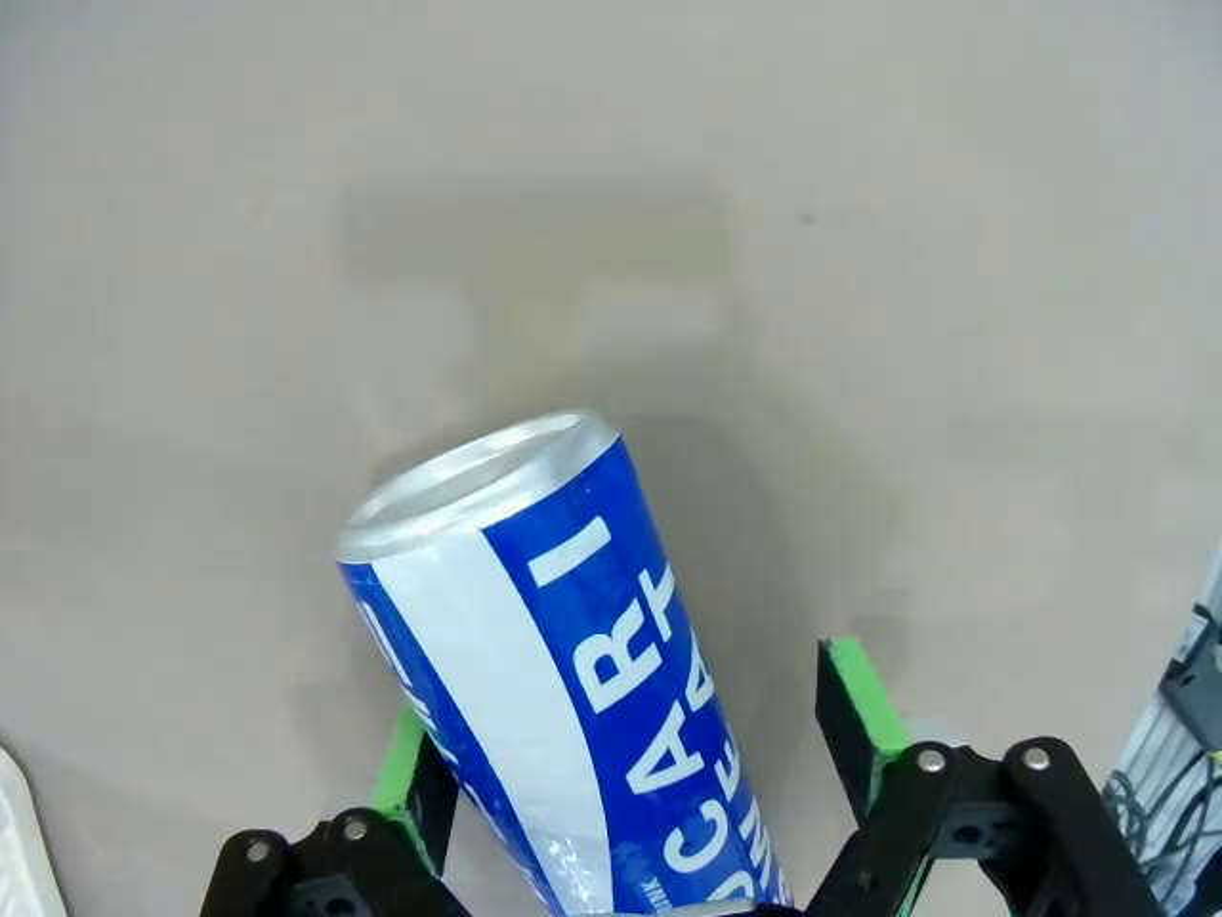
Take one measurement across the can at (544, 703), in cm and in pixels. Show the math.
Real span ≈ 4.8 cm
Opposite edges: (435, 744), (698, 646)
Span in the image = √((698 - 435)² + (744 - 646)²) = 281 px
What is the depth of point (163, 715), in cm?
14.6
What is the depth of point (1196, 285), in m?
0.15
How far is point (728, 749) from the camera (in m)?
0.12
